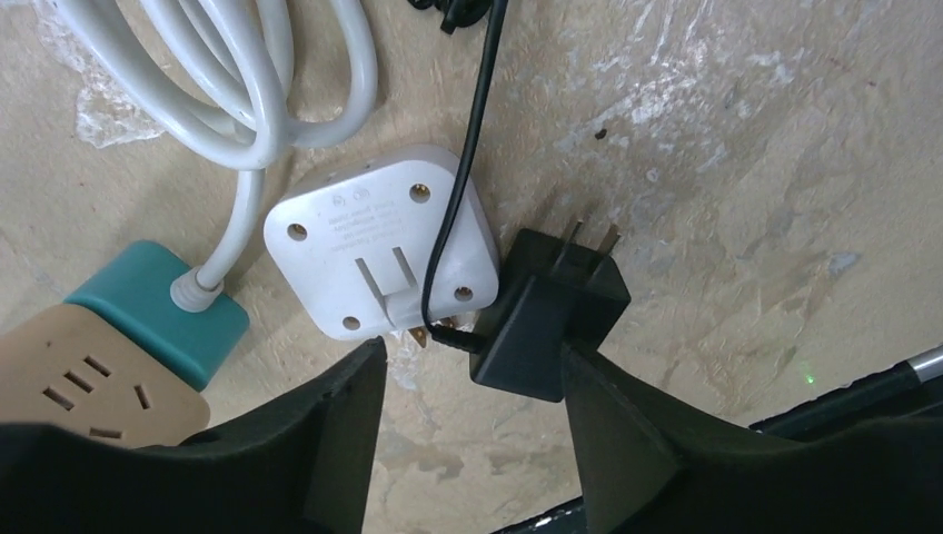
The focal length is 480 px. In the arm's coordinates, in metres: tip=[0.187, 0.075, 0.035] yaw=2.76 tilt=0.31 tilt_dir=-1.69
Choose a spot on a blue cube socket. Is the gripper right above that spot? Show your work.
Blue cube socket: at (188, 339)
Where the gripper would land: (476, 341)
Offset right in the image ≈ -0.093 m
Offset up in the image ≈ 0.000 m
Image right, in the arm's axes = (cos(yaw), sin(yaw)) = (cos(2.76), sin(2.76)) = (-0.928, 0.372)
Image up, in the arm's axes = (-sin(yaw), cos(yaw)) = (-0.372, -0.928)
Move = offset right × image right + offset up × image up = -0.093 × (-0.928, 0.372) + 0.000 × (-0.372, -0.928) = (0.086, -0.035) m
New position = tip + move = (0.187, 0.075) + (0.086, -0.035) = (0.273, 0.040) m
Length of the move = √(0.086² + (-0.035)²) = 0.093 m
Lined up (within 0.02 m)? 0.093 ≥ 0.02, so no
